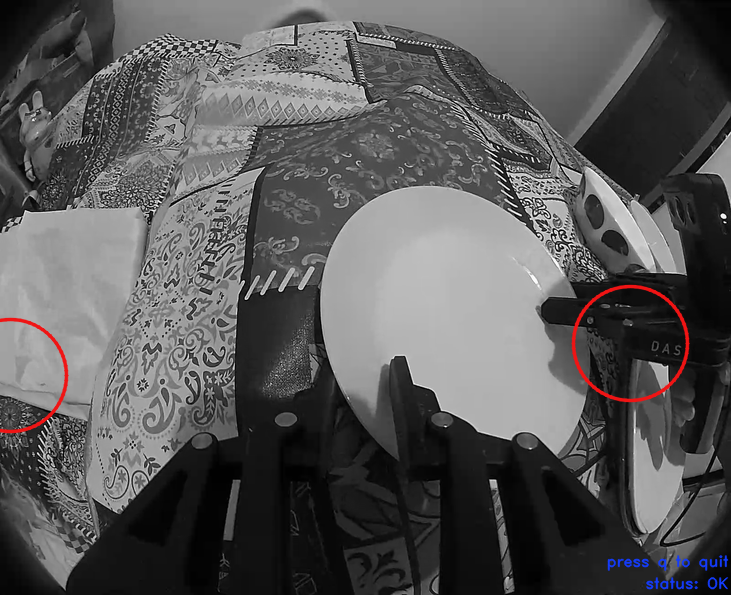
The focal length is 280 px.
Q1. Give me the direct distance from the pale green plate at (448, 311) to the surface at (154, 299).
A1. approximately 196 mm

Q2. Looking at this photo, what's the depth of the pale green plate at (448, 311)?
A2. approximately 147 mm

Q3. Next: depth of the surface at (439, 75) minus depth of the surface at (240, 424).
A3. approximately 303 mm

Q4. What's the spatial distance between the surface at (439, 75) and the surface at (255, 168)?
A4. approximately 449 mm

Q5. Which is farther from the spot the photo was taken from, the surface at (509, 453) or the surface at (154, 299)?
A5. the surface at (154, 299)

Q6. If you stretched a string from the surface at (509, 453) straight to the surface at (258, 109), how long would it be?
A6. approximately 393 mm

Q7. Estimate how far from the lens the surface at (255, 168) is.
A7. approximately 214 mm

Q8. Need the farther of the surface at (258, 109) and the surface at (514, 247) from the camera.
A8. the surface at (258, 109)

